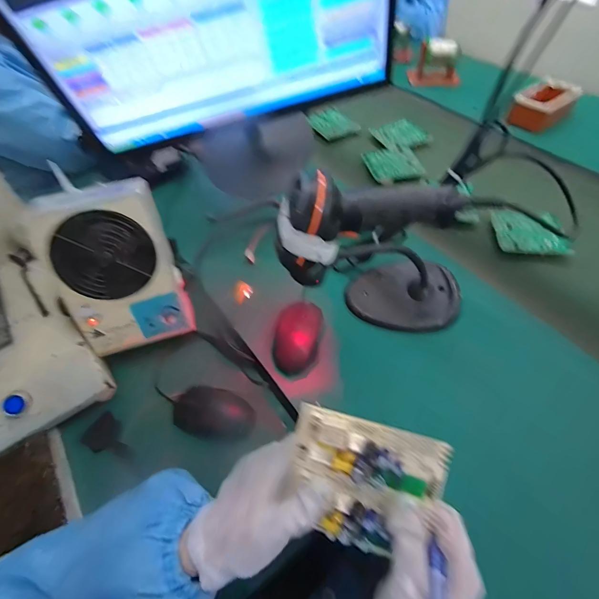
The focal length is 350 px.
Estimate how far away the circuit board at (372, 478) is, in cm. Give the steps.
Endpoints: (294, 433), (447, 476)
Actual size ≈ 11.8 cm
Size in pixels = √((447 - 294)² + (476 - 433)²) = 159 px
Distance from the camera = focal length · actual size / size in pixels = 350 · 11.8 / 159 = 26.0 cm
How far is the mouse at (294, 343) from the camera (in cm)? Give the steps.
Endpoints: (304, 301), (289, 376)
Actual size ≈ 11.0 cm
Size in pixels = √((304 - 289)² + (376 - 301)²) = 76 px
Distance from the camera = focal length · actual size / size in pixels = 350 · 11.0 / 76 = 50.7 cm
